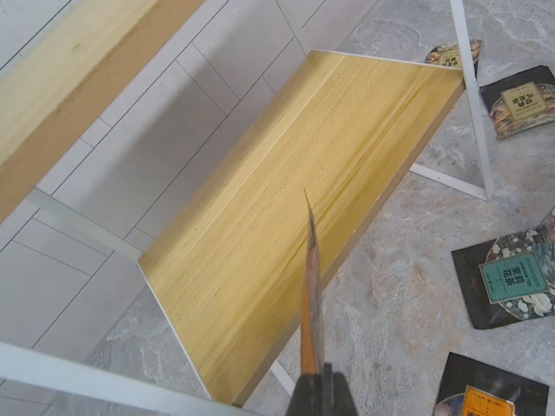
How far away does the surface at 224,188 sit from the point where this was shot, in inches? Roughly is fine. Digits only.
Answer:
14
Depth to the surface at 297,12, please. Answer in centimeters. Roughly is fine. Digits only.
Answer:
61
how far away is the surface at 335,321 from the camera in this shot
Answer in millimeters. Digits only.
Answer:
390
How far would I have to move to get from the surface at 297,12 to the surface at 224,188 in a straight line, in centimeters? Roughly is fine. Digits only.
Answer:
42
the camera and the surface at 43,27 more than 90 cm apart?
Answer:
Nope.
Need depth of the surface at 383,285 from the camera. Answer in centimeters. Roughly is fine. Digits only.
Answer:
38
